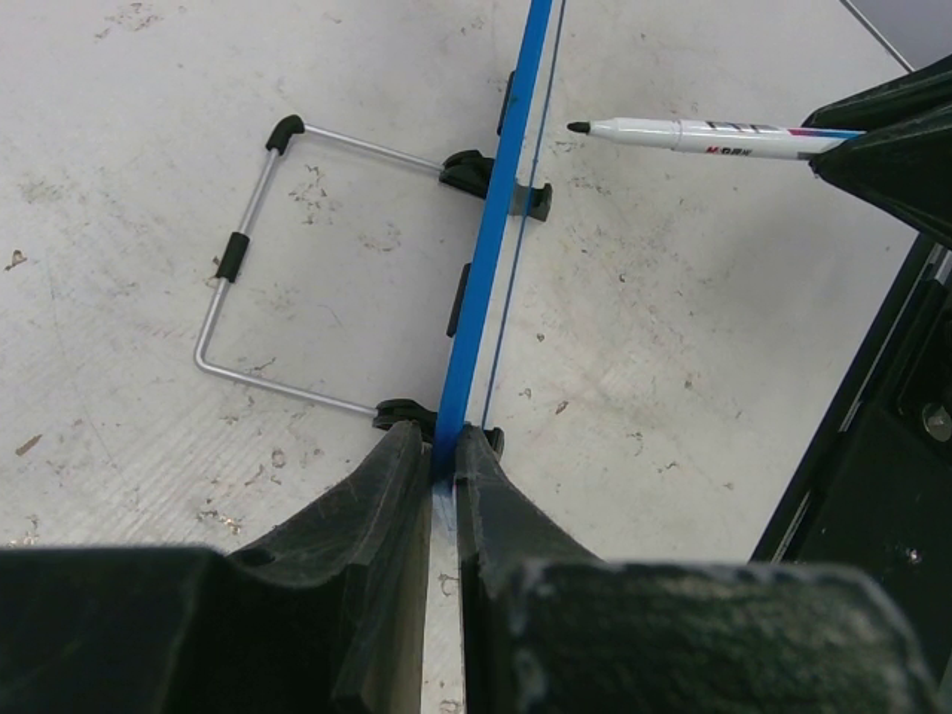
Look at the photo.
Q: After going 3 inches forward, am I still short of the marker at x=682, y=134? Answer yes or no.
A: yes
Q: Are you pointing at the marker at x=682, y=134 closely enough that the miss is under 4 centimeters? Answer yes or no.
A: no
